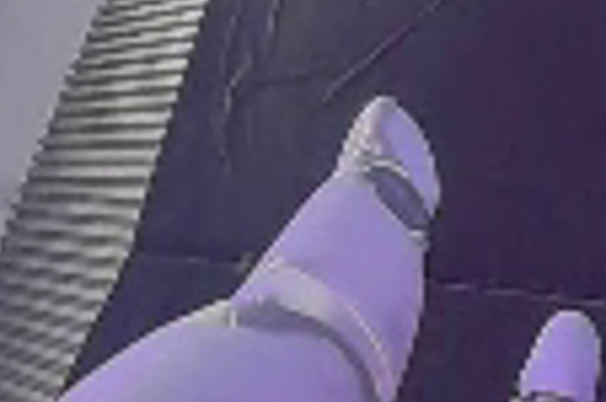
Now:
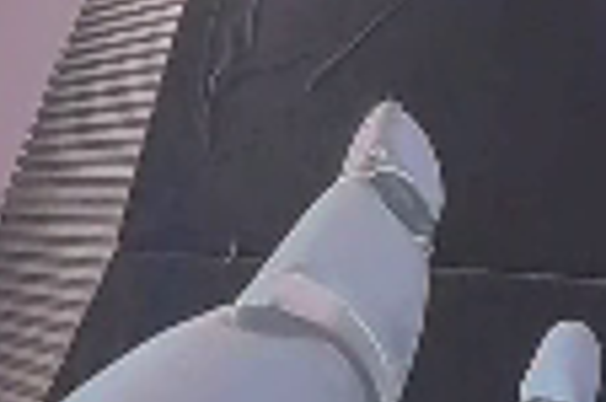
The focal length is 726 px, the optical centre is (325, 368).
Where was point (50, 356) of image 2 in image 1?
[62, 352]
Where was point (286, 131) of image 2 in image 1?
[304, 141]
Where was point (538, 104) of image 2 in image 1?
[553, 128]
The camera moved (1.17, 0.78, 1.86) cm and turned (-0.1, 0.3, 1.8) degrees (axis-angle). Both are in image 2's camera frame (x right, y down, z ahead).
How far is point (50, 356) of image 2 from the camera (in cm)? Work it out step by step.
Match in image 1: (62, 352)
Lens distortion: too large to triangulate
Depth by eye: about 142.3 cm
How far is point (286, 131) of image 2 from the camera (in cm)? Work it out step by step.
Match in image 1: (304, 141)
Lens distortion: too large to triangulate
Depth by eye: about 110.7 cm
